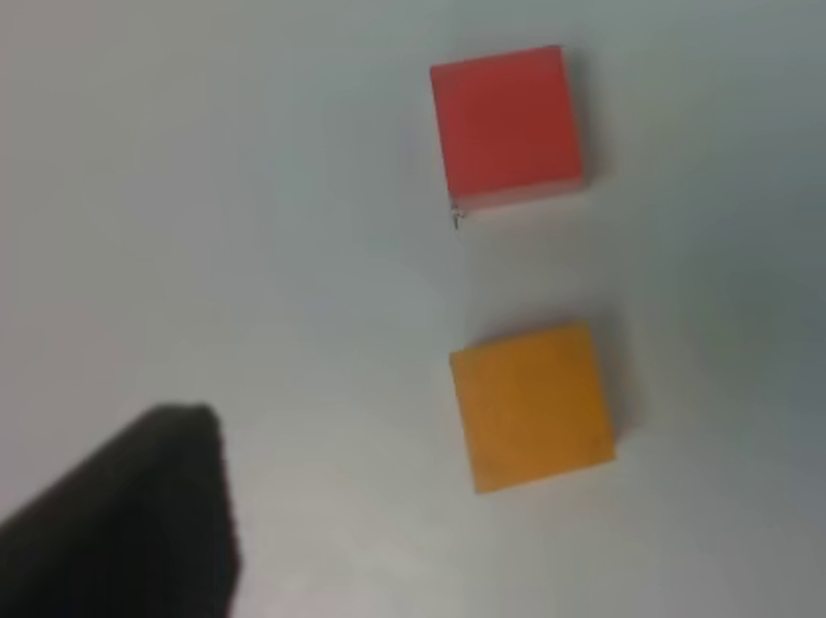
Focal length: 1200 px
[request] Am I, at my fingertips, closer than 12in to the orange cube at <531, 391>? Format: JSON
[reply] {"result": true}
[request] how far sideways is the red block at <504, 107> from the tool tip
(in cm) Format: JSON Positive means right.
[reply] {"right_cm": -2.3}
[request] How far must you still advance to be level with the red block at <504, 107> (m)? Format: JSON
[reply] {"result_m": 0.244}
